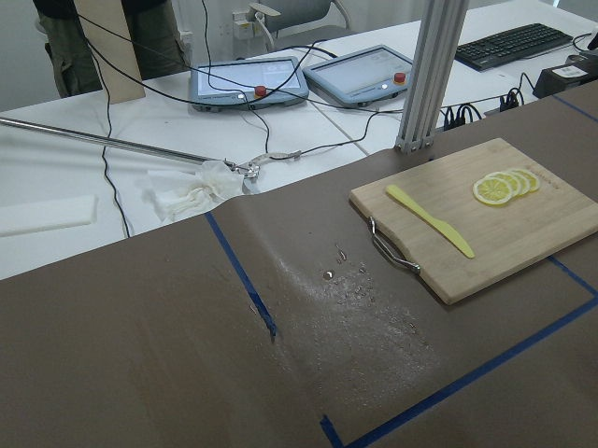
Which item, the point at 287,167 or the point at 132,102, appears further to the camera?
the point at 132,102

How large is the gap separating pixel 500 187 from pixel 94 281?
0.614m

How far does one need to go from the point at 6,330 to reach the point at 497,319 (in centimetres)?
60.4

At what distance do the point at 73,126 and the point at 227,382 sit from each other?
0.830 metres

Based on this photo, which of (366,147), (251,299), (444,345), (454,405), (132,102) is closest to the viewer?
(454,405)

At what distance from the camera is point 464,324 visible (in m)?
0.538

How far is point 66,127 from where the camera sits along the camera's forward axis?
3.392 feet

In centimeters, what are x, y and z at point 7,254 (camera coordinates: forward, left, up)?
(74.7, 50.5, -4.8)

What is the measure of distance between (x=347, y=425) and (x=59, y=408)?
30.5 centimetres

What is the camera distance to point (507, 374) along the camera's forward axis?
0.492 m

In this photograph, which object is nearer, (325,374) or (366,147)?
(325,374)

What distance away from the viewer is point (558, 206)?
670 mm

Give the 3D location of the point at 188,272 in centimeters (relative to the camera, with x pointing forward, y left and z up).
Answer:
(59.2, 15.1, -6.2)

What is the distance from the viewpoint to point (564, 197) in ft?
2.250

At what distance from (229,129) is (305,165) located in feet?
0.739

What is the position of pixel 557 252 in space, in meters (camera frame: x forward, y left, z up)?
(0.623, -0.371, -0.037)

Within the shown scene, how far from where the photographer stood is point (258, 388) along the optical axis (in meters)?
0.479

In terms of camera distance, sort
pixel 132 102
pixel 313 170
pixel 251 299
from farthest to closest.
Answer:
pixel 132 102
pixel 313 170
pixel 251 299

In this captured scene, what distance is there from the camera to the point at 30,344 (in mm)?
512

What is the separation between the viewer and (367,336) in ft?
1.724

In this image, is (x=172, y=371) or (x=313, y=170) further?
(x=313, y=170)

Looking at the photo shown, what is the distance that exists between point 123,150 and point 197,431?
27.75 inches

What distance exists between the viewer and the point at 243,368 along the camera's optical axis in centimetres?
49.5
